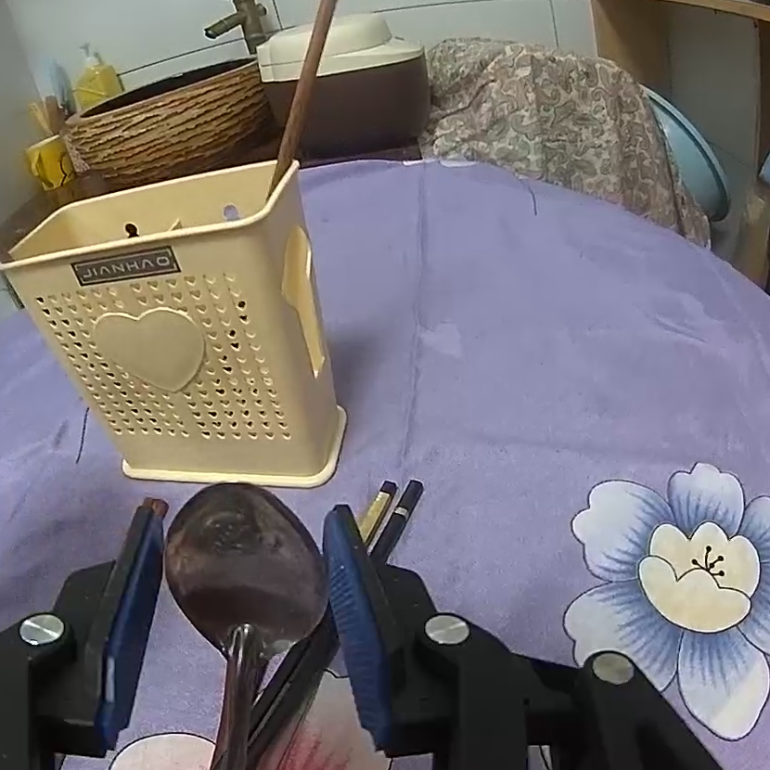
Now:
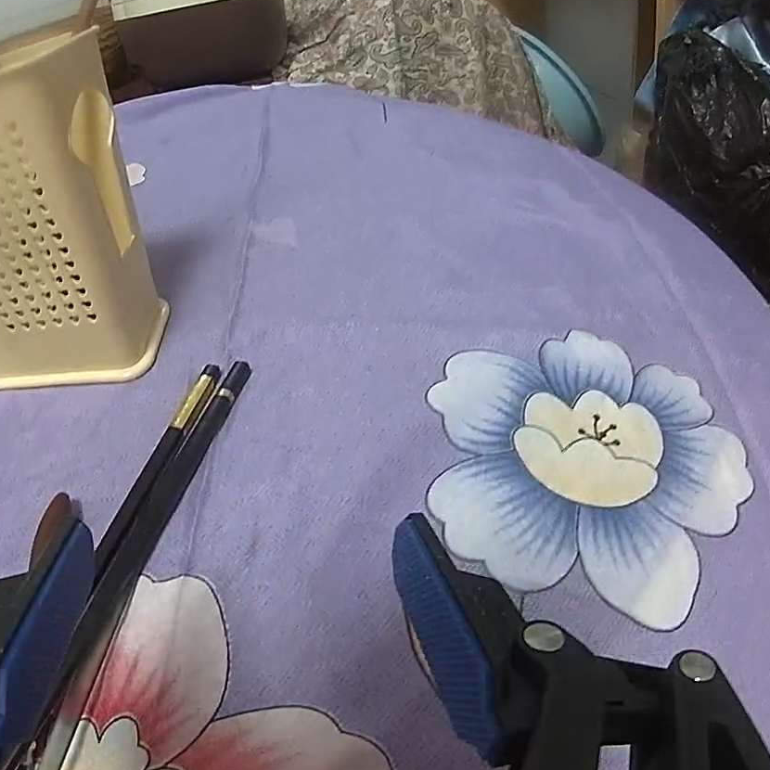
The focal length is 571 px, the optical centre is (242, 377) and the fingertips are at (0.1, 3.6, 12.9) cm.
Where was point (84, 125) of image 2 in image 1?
[290, 266]
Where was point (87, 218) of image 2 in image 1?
[289, 351]
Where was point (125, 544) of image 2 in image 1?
[314, 644]
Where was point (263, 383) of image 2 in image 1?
[434, 501]
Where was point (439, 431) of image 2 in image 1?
[579, 559]
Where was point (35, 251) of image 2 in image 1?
[239, 377]
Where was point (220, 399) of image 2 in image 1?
[397, 517]
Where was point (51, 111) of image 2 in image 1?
[267, 263]
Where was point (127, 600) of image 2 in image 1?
[313, 693]
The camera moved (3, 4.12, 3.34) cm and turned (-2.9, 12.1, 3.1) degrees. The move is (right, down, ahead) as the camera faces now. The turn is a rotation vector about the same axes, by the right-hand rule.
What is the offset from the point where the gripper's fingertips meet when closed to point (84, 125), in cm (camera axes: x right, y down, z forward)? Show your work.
In image 1: (290, 266)
Lens distortion: too large to triangulate
Depth by eye: about 20.6 cm
Right of the camera: about -6.3 cm
Down from the camera: about -10.1 cm
Offset = (right, down, depth) - fingertips = (-6.3, -10.1, 20.6) - (0.1, 3.6, 12.9) = (-6.4, -13.7, 7.7) cm
If I closed now, would that point be between the fingertips? no
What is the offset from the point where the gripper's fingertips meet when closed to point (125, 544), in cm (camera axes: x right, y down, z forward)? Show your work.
In image 1: (314, 644)
Lens distortion: too large to triangulate
Depth by eye: about 19.4 cm
Right of the camera: about -4.2 cm
Down from the camera: about 5.9 cm
Offset = (right, down, depth) - fingertips = (-4.2, 5.9, 19.4) - (0.1, 3.6, 12.9) = (-4.3, 2.3, 6.5) cm
If I closed now, would that point be between the fingertips? no
